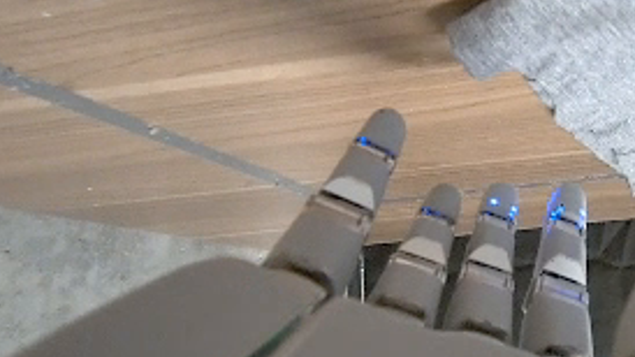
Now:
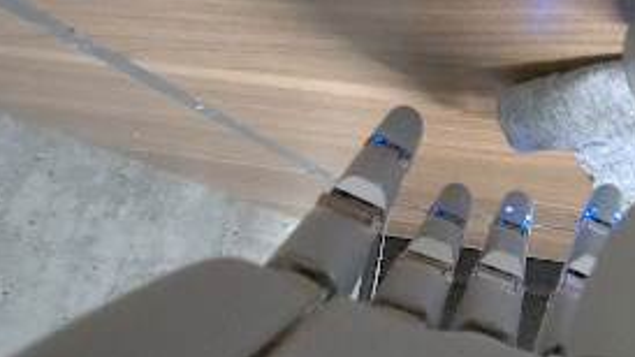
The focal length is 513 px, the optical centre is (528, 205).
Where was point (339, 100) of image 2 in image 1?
[296, 85]
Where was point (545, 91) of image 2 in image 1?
[492, 11]
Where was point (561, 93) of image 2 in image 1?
[507, 9]
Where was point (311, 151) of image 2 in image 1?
[275, 158]
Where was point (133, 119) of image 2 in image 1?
[85, 168]
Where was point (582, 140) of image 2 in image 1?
[535, 53]
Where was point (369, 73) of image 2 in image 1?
[321, 42]
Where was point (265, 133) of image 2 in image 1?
[224, 147]
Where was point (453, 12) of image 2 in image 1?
out of view
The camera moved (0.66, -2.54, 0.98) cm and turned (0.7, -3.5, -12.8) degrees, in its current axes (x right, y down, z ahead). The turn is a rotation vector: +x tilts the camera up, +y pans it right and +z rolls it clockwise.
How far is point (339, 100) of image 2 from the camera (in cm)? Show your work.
In image 1: (296, 85)
Lens distortion: small, but non-square pixels can throw off triangulation
Depth ≈ 23.7 cm
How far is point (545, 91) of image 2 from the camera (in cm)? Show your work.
In image 1: (492, 11)
Lens distortion: small, but non-square pixels can throw off triangulation
Depth ≈ 17.0 cm
